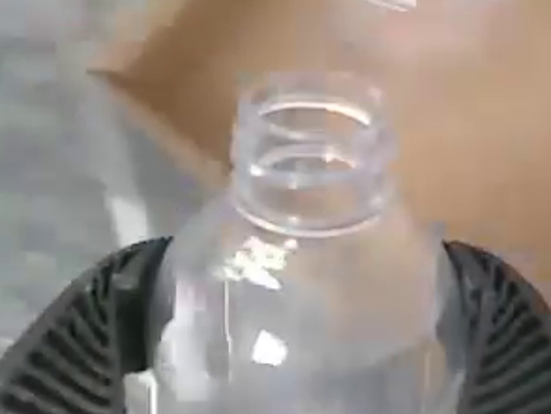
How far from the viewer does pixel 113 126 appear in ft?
0.94

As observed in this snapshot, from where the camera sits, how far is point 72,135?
0.28 meters

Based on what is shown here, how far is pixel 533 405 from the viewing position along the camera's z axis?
0.310ft

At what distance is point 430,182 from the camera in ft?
0.98

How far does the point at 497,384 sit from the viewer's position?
0.10 m

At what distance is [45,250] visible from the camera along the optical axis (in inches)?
10.99

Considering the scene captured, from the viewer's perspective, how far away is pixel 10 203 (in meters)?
0.28

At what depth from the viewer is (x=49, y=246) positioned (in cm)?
27.9
